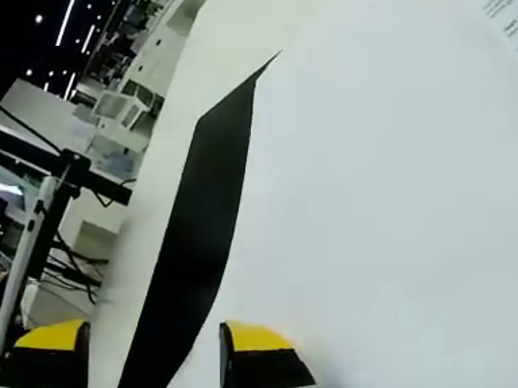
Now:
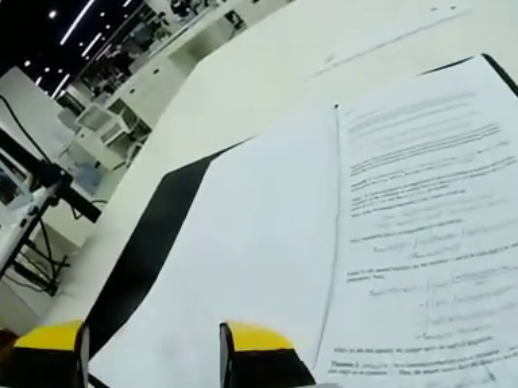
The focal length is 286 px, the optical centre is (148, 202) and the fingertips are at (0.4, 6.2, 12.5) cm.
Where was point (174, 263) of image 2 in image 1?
[246, 228]
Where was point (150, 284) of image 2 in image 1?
[223, 266]
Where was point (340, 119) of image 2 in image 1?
out of view
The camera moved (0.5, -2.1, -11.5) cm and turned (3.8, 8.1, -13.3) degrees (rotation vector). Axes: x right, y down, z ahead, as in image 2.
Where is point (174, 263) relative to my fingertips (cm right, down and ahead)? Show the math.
Same point in image 1: (246, 228)
Lens distortion: too large to triangulate
Estimated depth ≈ 28.4 cm
Right of the camera = (x − centre x) × depth ÷ focal length = (174 − 148) × 28.4 ÷ 286 = 2.6 cm
Down from the camera = (y − centre y) × depth ÷ focal length = (263 − 202) × 28.4 ÷ 286 = 6.1 cm
From the fingertips = (right, down, depth) − fingertips = (2.6, 6.1, 28.4) − (0.4, 6.2, 12.5) = (2.2, -0.1, 15.9) cm
Would closing now pinch that exact spot? no
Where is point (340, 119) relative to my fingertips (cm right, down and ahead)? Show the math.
Same point in image 1: out of view, so can't triangulate
Estimated depth ≈ 21.3 cm
Right of the camera ≈ 17.8 cm
Down from the camera ≈ -7.8 cm
From the fingertips = (right, down, depth) − fingertips = (17.8, -7.8, 21.3) − (0.4, 6.2, 12.5) = (17.4, -14.0, 8.8) cm
Would closing now pinch that exact spot? no
